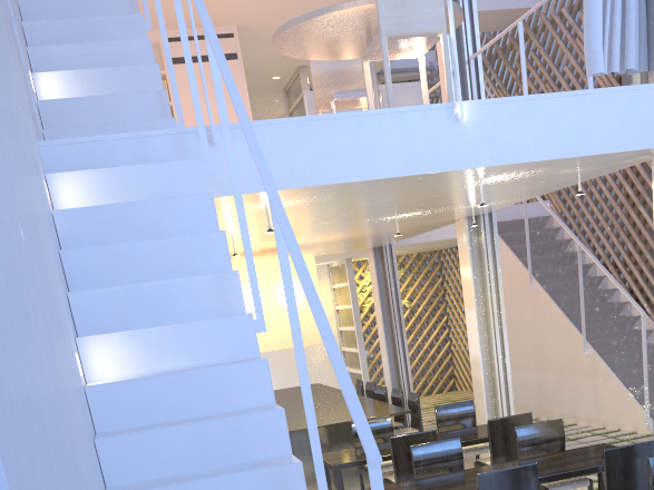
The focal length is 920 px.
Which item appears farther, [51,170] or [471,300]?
[471,300]

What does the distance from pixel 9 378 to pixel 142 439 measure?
948 millimetres

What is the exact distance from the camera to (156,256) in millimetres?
2275

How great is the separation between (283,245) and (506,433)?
7.42ft

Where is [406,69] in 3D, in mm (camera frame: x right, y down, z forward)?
(661, -1300, 8557)

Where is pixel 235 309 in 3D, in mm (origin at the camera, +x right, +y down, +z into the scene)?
(-205, 139, 2187)

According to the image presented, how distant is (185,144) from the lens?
2644mm

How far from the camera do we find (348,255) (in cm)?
726

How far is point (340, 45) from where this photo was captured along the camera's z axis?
11.6 ft

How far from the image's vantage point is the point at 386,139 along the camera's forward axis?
9.02 ft

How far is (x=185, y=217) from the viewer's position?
7.89ft

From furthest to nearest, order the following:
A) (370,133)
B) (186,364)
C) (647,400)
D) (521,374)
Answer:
(521,374)
(647,400)
(370,133)
(186,364)

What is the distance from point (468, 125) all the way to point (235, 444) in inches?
51.6

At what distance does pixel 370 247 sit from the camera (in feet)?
21.5

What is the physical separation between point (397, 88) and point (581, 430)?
234cm

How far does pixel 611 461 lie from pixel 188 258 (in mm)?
1353

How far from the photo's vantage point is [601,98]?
9.46 ft

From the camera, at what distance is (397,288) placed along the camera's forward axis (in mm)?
6568

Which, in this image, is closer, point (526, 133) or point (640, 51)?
point (526, 133)

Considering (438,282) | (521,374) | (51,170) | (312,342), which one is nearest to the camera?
(51,170)

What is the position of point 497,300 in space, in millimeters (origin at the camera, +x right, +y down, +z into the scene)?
(836, 244, 4769)

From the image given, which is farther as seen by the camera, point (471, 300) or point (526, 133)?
point (471, 300)

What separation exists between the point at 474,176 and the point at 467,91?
1.87 metres
